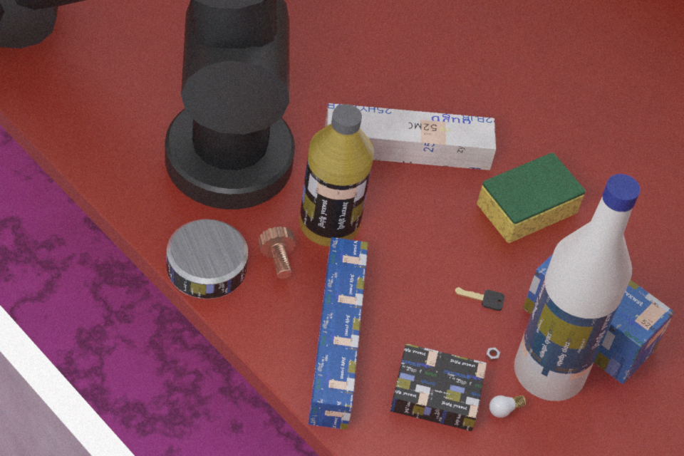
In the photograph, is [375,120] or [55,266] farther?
[55,266]

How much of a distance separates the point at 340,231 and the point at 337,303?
0.109 m

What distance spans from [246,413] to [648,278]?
0.856 m

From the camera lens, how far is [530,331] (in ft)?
4.895

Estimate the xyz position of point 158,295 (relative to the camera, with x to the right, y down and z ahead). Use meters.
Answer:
(-0.298, 0.109, 2.431)

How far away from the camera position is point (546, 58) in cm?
184.2

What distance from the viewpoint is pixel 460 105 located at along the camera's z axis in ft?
5.833

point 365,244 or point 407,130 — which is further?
point 407,130

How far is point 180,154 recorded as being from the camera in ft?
5.375

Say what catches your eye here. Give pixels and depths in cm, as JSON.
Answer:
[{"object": "bulb", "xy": [505, 405], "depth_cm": 150.2}, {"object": "bolt", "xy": [278, 248], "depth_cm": 158.6}]

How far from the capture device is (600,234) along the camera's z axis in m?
1.356

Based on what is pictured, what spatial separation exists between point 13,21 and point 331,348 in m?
0.549

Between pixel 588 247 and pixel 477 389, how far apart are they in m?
0.214

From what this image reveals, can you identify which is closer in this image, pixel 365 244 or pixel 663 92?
pixel 365 244

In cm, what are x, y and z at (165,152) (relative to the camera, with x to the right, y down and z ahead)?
(-19.5, -8.3, 165.0)

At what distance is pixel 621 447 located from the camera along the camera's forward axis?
59.47 inches

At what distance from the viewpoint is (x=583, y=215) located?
1693 mm

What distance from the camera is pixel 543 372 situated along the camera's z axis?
1.503 meters
